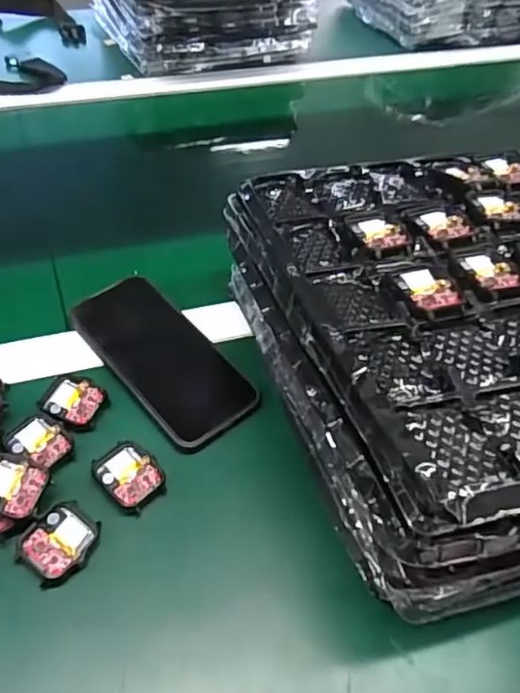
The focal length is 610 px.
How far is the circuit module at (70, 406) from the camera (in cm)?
44.4
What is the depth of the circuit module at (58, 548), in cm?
37.4
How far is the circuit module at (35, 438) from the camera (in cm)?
41.8
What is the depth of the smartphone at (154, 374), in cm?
47.4
